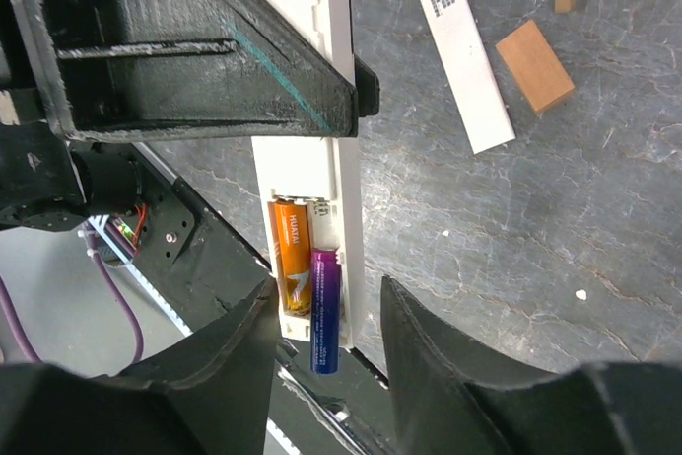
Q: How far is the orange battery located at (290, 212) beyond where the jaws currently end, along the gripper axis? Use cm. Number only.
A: 1.3
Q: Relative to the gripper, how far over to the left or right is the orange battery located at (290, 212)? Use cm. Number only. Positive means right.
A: -1.3
